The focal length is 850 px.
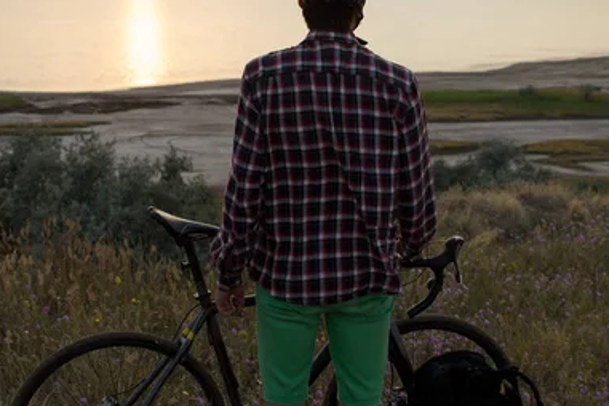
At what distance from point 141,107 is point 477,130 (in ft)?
57.8

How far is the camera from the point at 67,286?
6268 millimetres

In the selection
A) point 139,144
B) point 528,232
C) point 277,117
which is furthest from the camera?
point 139,144

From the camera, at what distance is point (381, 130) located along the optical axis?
289cm

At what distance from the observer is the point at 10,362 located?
195 inches

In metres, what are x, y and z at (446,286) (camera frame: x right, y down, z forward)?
(1.14, 0.67, 6.85)

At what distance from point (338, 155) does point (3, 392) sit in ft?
9.56

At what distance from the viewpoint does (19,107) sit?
45.4m

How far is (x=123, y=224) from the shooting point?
11.0 m

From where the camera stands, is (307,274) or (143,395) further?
(143,395)

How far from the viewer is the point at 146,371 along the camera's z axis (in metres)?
3.76

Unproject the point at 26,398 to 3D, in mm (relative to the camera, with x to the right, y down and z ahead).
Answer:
(-1143, 804, 3503)

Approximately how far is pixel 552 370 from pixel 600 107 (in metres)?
43.8

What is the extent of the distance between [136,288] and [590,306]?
3.55 meters

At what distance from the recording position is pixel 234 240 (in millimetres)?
2992

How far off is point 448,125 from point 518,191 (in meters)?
26.1

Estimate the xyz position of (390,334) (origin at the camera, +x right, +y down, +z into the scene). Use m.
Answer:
(0.37, 0.57, 3.67)

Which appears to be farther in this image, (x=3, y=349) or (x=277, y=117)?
(x=3, y=349)

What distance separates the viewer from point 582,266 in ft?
26.1

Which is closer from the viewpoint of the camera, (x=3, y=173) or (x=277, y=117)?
(x=277, y=117)

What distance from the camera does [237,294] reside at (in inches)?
125

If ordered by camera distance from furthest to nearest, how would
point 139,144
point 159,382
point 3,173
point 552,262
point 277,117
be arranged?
1. point 139,144
2. point 3,173
3. point 552,262
4. point 159,382
5. point 277,117

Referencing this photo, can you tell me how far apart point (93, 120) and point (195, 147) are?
10710 millimetres
